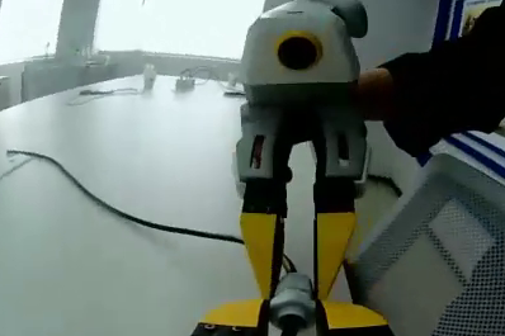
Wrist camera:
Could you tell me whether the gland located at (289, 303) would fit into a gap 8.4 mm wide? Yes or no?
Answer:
No.
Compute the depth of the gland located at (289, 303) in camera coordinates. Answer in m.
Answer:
Approximately 0.114 m.
